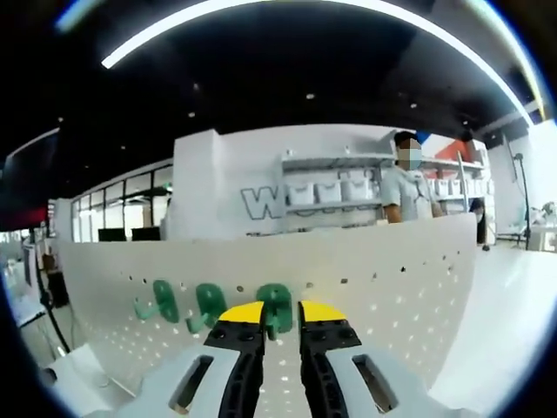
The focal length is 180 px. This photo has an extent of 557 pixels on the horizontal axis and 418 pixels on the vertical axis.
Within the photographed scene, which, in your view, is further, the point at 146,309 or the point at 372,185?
the point at 372,185

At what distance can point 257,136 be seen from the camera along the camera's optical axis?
105.22 inches

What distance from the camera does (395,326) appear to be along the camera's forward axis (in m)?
0.12

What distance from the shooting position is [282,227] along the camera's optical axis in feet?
8.66

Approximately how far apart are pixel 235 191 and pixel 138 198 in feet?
8.72

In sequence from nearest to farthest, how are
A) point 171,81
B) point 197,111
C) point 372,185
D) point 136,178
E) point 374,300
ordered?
point 374,300
point 171,81
point 197,111
point 372,185
point 136,178

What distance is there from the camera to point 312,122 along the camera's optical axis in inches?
101.22

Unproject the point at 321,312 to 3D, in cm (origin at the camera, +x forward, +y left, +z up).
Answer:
(9.4, -2.3, -5.5)

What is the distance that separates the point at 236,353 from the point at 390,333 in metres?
0.14

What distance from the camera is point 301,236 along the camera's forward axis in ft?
0.42

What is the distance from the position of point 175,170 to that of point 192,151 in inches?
16.20

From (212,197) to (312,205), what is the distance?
1.40 metres

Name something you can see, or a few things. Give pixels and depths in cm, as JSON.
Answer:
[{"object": "pegboard", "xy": [392, 279], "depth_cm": 12.2}]

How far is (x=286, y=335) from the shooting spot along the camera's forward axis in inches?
5.00

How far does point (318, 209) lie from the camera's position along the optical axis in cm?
211.4

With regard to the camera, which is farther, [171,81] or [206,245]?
[171,81]

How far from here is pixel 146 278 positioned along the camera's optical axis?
137 millimetres

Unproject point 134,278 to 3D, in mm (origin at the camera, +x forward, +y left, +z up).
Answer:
(138, 153, -65)
